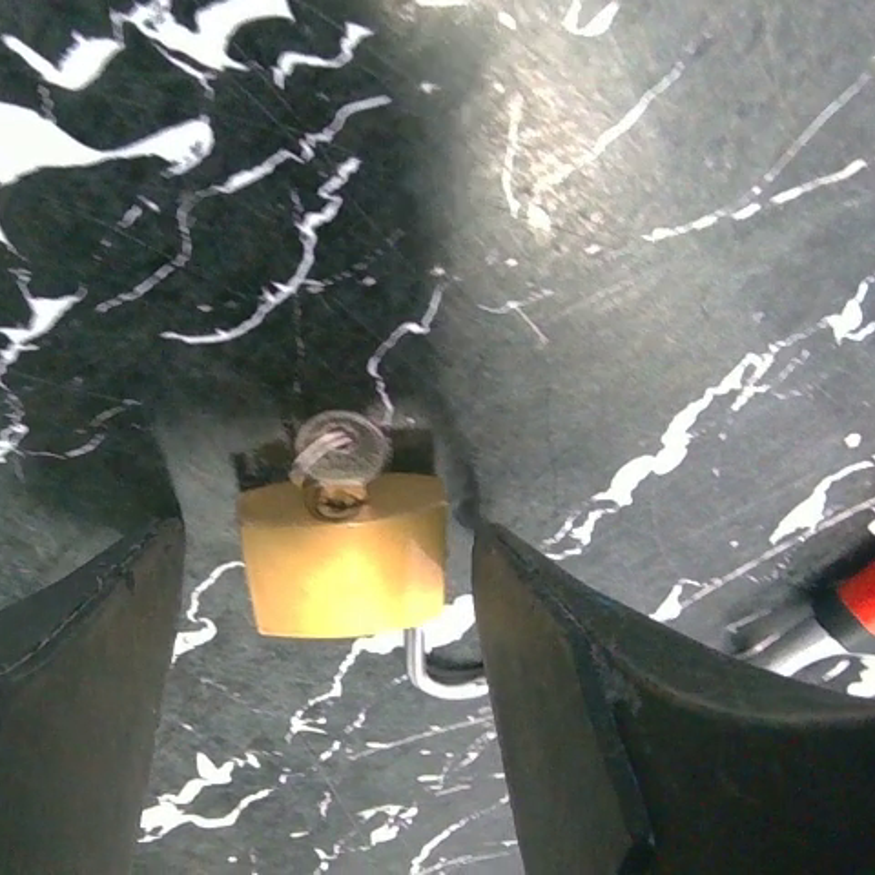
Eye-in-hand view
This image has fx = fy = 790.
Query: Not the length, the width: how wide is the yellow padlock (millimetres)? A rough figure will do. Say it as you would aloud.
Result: thirty-seven millimetres
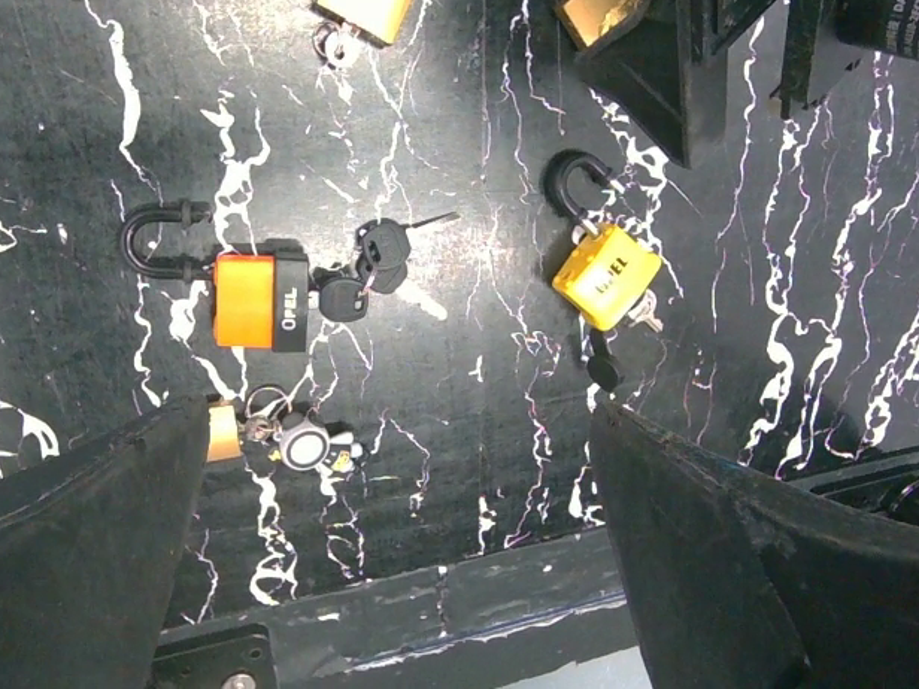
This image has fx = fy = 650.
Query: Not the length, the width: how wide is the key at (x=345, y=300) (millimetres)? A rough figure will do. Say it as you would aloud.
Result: twenty-three millimetres
